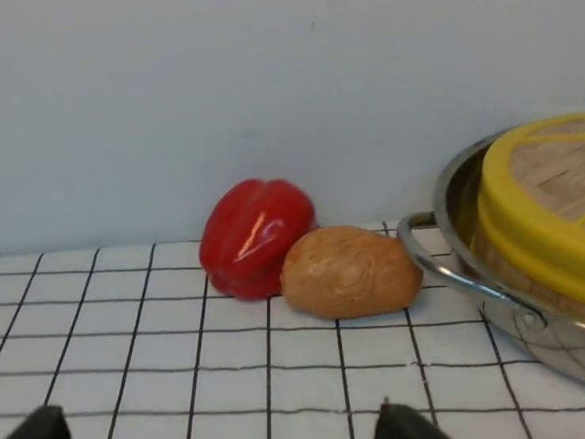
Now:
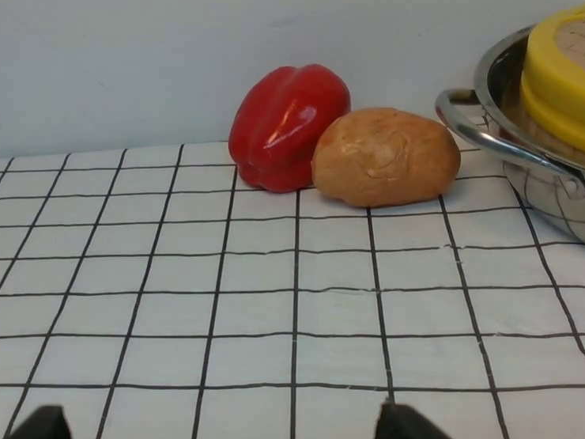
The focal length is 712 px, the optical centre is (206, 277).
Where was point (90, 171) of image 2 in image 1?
[63, 274]
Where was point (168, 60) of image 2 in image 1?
[139, 168]
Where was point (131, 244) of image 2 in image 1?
[106, 358]
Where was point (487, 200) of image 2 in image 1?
[450, 312]
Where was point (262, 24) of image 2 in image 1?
[230, 136]
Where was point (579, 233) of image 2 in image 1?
[539, 355]
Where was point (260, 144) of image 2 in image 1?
[230, 257]
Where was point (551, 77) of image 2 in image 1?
[505, 209]
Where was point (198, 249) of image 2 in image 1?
[172, 364]
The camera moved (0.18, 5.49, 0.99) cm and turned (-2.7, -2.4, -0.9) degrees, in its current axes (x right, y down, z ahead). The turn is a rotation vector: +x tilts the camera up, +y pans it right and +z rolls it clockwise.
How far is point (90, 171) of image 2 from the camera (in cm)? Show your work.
Match in image 1: (63, 274)
Lens distortion: small
Corrected for the turn = (63, 274) rotated by (2.7, 2.4, 0.9) degrees = (94, 239)
Parallax in y = 239 − 171 = 68 px
Pixels from centre = 239 − 277 = -38 px
Depth = (focal length × move down − pixels from centre × move ahead) ÷ parallax = (712 × 5.49 − (-38) × 0.99) ÷ 68 = (3908.88 − (-37.62)) ÷ 68 = 3946.5 ÷ 68 = 58.0 cm
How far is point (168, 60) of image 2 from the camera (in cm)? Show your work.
Match in image 1: (139, 168)
Lens distortion: small
Corrected for the turn = (139, 168) rotated by (2.7, 2.4, 0.9) degrees = (171, 133)
Parallax in y = 133 − 60 = 73 px
Pixels from centre = 133 − 277 = -144 px
Depth = (focal length × move down − pixels from centre × move ahead) ÷ parallax = (712 × 5.49 − (-144) × 0.99) ÷ 73 = (3908.88 − (-142.56)) ÷ 73 = 4051.44 ÷ 73 = 55.5 cm
